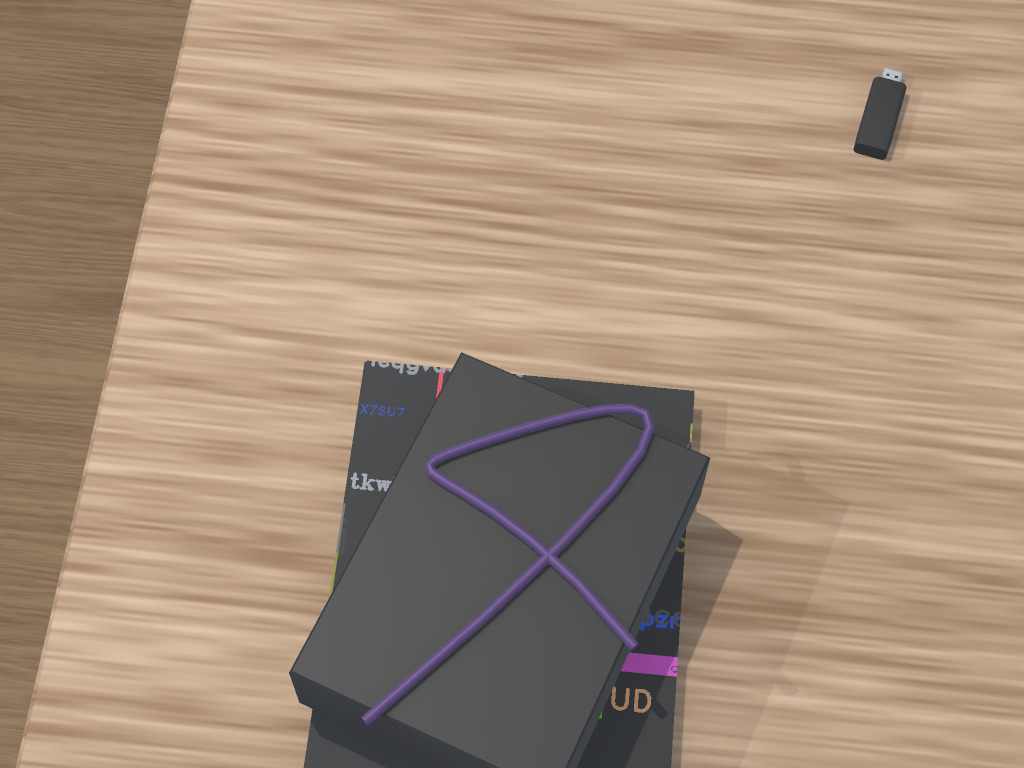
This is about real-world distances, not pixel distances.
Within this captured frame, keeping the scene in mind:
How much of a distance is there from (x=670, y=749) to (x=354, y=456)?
0.156 meters

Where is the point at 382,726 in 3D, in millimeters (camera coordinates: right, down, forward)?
(-43, 113, 611)

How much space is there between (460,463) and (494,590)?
4.8 cm

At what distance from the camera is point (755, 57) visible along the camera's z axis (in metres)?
0.771

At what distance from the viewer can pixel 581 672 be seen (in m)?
0.605

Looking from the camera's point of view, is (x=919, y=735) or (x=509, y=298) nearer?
(x=919, y=735)

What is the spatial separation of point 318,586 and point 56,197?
100.0 centimetres

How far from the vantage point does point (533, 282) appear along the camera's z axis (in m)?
0.723

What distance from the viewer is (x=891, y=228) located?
0.735m

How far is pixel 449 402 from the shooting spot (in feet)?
2.122

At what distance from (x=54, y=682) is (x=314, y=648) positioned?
108 mm

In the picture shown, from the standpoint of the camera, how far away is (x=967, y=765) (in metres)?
0.642

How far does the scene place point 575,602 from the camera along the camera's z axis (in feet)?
2.018

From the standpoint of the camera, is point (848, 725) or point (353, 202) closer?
point (848, 725)

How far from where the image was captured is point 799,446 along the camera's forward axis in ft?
2.276

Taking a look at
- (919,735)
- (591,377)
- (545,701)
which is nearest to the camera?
(545,701)

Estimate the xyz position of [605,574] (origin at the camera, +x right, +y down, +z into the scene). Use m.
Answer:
(0.031, 0.064, 0.619)
